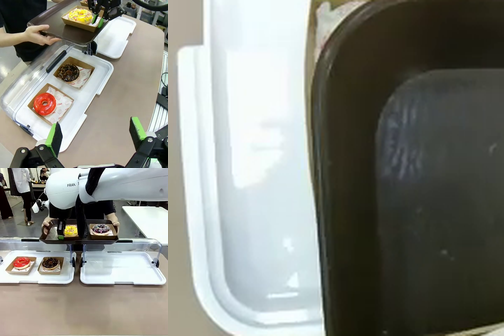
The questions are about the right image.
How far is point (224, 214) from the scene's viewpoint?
1.202 feet

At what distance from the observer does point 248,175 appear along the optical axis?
0.368 metres

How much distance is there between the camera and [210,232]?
361 mm

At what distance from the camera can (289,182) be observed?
37.2cm

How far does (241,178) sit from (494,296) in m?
0.222

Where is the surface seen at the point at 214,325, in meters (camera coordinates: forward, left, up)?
(0.387, 0.082, -0.101)

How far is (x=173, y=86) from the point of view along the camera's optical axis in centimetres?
37.3

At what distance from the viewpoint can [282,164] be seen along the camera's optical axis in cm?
37.0

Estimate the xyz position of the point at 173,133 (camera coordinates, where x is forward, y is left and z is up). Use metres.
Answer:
(0.375, 0.102, 0.023)

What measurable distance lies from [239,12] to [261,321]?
188 mm

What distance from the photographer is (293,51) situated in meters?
0.365

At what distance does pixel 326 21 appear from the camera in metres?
0.359

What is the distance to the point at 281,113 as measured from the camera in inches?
14.47

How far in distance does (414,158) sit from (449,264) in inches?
1.34

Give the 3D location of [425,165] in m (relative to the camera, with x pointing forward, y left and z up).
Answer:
(0.165, -0.024, 0.001)
